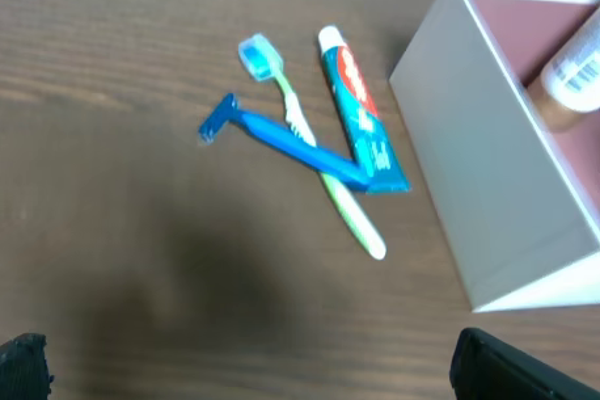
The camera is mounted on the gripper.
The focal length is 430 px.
fingertip-to-box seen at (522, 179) lateral offset: Right 13.7 centimeters
approach-axis distance from the fingertips to the box: 12.0 centimeters
